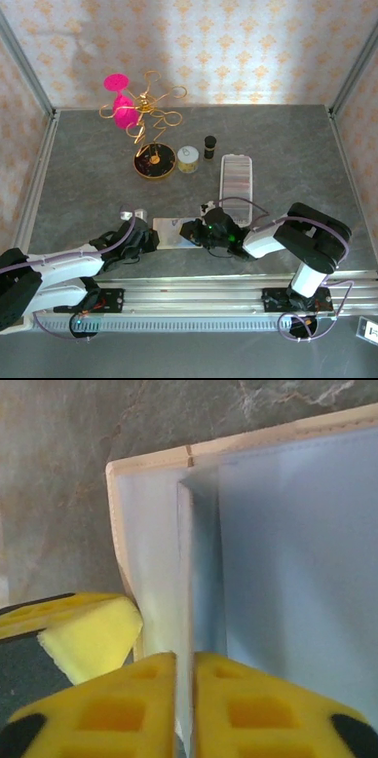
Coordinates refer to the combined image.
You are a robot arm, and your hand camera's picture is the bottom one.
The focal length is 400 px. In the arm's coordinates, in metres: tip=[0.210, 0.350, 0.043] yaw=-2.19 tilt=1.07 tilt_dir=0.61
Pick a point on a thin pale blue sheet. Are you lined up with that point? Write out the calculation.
Thin pale blue sheet: pixel (199, 575)
Where the gripper would land if lowered straight down: (265, 647)
Error right in the picture ≈ -0.025 m
Error up in the picture ≈ 0.014 m
Picture right, in the arm's axes = (cos(yaw), sin(yaw)) = (cos(-2.19), sin(-2.19)) = (-0.580, -0.814)
Picture up, in the arm's axes = (-sin(yaw), cos(yaw)) = (0.814, -0.580)
Move = error right × picture right + error up × picture up = -0.025 × (-0.580, -0.814) + 0.014 × (0.814, -0.580) = (0.026, 0.012) m
New position = tip + move = (0.210, 0.350) + (0.026, 0.012) = (0.236, 0.362) m
Distance to move = √(0.026² + 0.012²) = 0.029 m
Lined up (within 0.02 m)? 0.029 ≥ 0.02, so no
